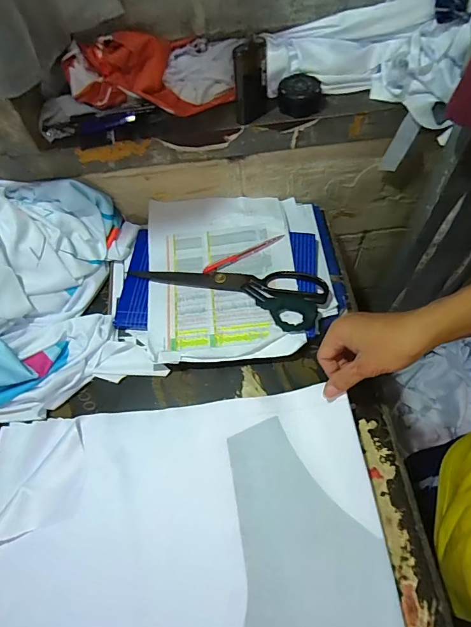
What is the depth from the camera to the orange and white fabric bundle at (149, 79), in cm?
51.6
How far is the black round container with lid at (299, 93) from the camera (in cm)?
52.7
